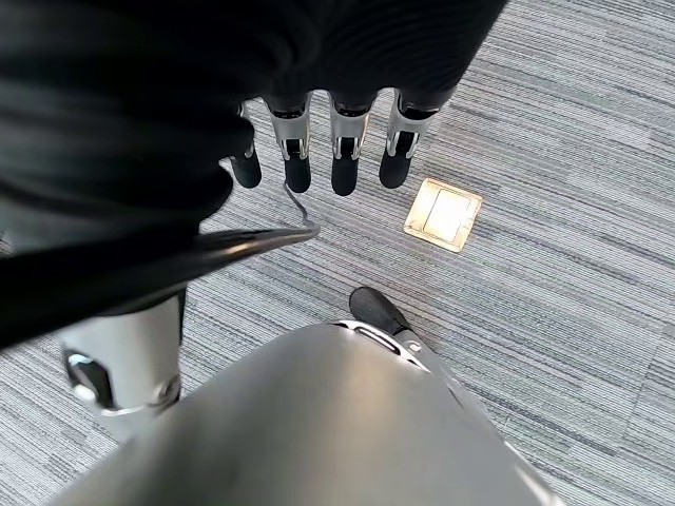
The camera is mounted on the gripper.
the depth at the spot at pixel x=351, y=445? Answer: 10.6cm
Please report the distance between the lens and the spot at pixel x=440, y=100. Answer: 11.5cm
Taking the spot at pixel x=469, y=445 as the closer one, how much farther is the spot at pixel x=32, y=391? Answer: 48.3cm
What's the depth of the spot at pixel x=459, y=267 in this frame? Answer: 55.2cm
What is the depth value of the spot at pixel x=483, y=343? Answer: 53.7cm
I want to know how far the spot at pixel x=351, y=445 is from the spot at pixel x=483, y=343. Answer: 50.3cm
